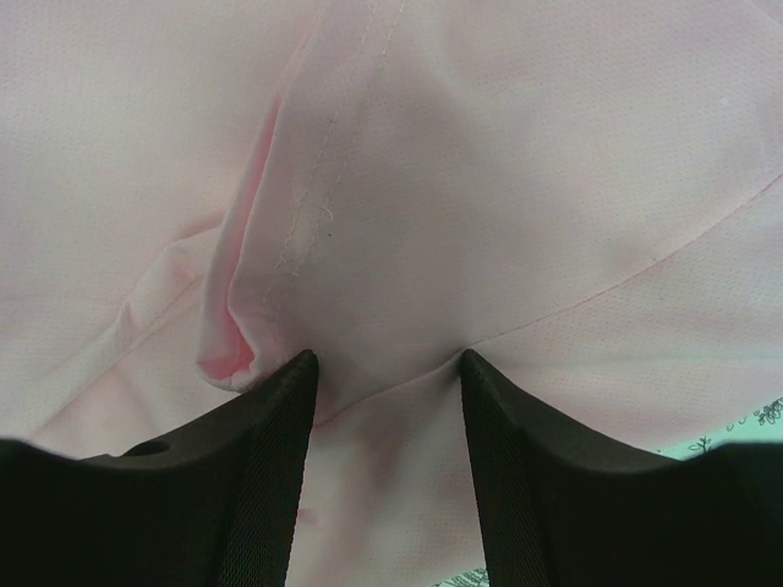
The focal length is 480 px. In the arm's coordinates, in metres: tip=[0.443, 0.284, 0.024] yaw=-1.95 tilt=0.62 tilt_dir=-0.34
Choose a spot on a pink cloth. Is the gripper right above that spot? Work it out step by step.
Pink cloth: at (387, 186)
Going straight down, the gripper lands at: (387, 360)
Gap right in the picture: about 0.000 m
Gap up in the picture: about 0.053 m
Picture right, in the arm's axes = (cos(yaw), sin(yaw)) = (cos(-1.95), sin(-1.95)) = (-0.370, -0.929)
Picture up, in the arm's axes = (-sin(yaw), cos(yaw)) = (0.929, -0.370)
Move = gap right * picture right + gap up * picture up = 0.000 * (-0.370, -0.929) + 0.053 * (0.929, -0.370) = (0.049, -0.020) m
New position = tip + move = (0.443, 0.284) + (0.049, -0.020) = (0.492, 0.264) m
Distance to move = sqrt(0.049^2 + (-0.020)^2) = 0.053 m
Lined up (within 0.02 m)? 0.053 >= 0.02, so no
